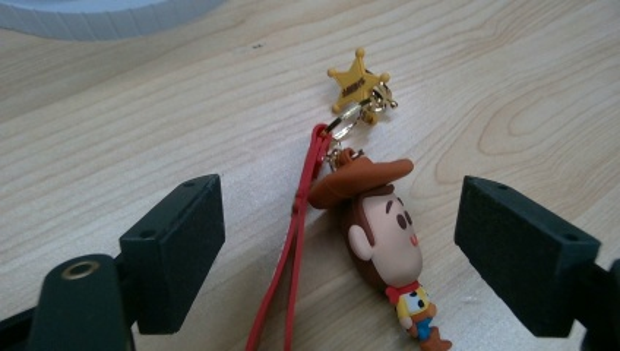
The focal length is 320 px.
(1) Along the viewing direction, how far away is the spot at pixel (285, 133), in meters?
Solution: 0.195m
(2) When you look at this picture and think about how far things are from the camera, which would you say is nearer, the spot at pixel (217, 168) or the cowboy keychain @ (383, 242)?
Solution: the cowboy keychain @ (383, 242)
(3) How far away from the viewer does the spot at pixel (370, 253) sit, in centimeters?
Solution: 15.3cm
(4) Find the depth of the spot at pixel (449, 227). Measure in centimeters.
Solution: 19.6cm
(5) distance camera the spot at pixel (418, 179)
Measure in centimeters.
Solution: 20.4cm
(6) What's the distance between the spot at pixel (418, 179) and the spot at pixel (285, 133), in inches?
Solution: 3.5in
